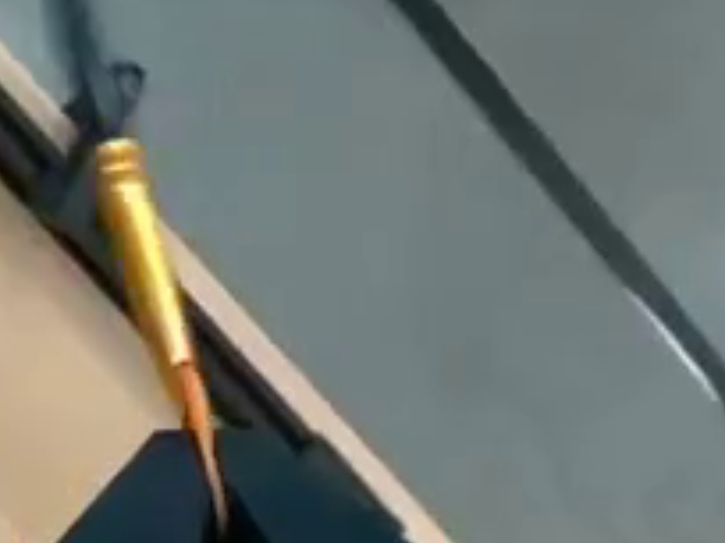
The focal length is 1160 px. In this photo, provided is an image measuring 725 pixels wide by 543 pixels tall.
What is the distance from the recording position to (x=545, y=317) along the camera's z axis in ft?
6.278

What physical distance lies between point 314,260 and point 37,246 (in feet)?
3.925

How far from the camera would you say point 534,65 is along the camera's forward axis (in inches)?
79.06

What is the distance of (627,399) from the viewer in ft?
6.524

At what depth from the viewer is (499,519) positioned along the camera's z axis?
177.5 centimetres

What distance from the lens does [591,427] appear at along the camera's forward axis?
1.927 m

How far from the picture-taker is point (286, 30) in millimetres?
1706

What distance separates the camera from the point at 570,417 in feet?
6.246

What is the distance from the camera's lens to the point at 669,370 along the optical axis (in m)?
2.062

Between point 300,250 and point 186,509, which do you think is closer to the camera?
point 186,509

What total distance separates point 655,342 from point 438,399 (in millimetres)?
484

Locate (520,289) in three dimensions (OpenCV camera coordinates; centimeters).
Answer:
(23.4, 2.8, 189.3)

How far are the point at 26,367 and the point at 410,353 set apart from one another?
1.300 metres

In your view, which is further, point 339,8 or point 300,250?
point 339,8

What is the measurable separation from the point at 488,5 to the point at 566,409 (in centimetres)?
66.1

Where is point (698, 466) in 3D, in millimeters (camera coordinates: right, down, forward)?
(537, 323, 2056)

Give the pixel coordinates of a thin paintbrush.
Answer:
[151, 310]

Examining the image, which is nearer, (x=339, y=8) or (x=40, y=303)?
(x=40, y=303)
